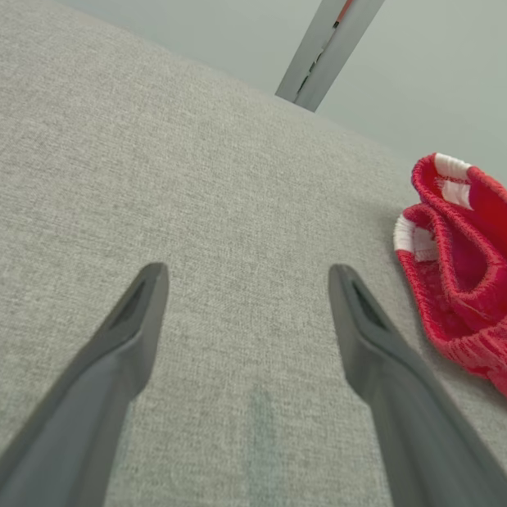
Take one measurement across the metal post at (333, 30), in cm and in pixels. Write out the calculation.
Actual size ~ 7.4 cm
Edges: (313, 18), (356, 44)
Apparent size = sqrt((356 - 313)**2 + (44 - 18)**2) = 50 px
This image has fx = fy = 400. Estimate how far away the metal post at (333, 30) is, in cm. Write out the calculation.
Distance = focal length * actual size / apparent size = 400 * 7.4 / 50 = 59.2 cm
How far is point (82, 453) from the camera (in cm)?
6.1
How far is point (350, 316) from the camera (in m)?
0.089
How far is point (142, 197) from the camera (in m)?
0.178
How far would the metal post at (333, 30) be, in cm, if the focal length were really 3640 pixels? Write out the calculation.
Distance = focal length * actual size / apparent size = 3640 * 7.4 / 50 = 538.7 cm
